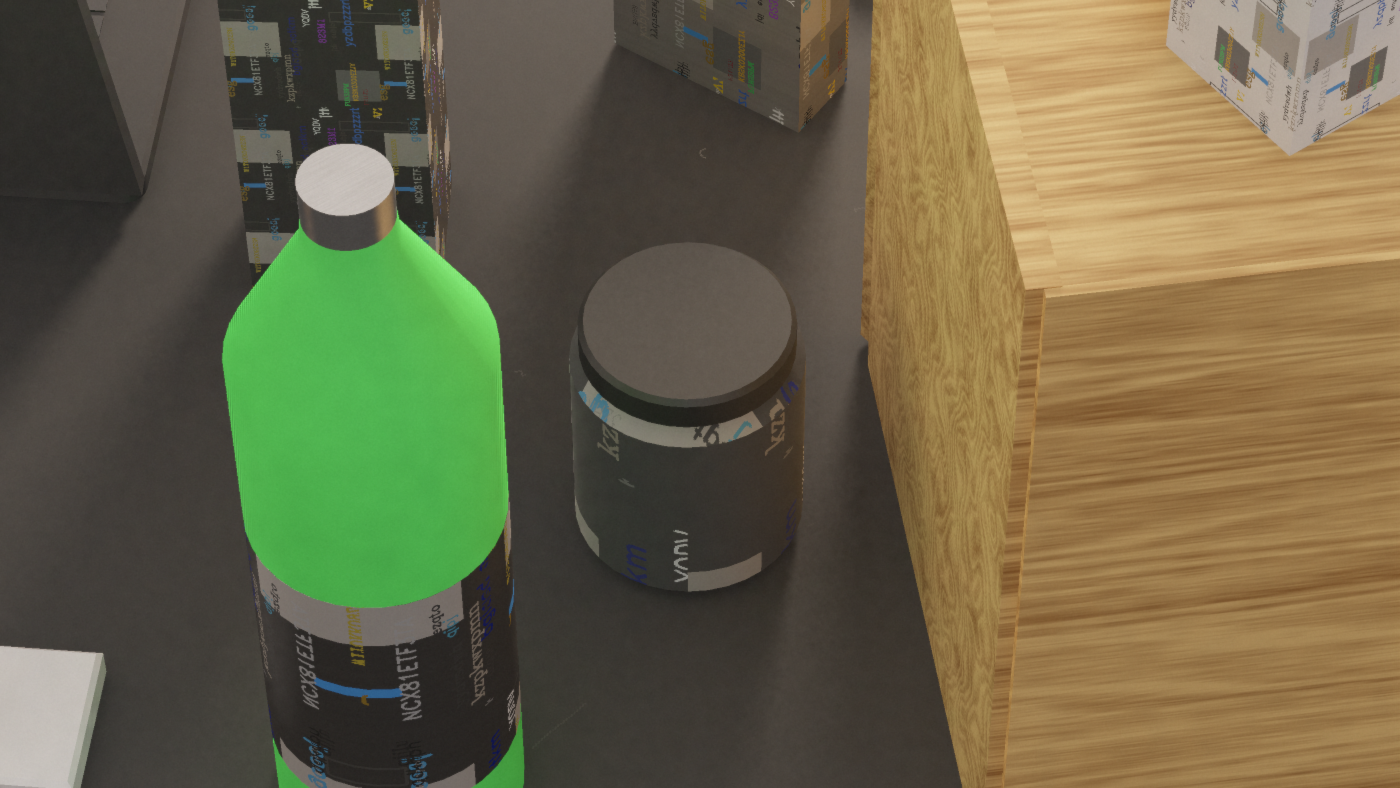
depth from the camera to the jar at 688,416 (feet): 5
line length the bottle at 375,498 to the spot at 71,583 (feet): 1
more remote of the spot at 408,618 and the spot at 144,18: spot at 144,18
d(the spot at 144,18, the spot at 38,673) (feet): 1
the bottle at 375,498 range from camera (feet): 4
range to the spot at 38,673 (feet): 5
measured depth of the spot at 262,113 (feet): 5
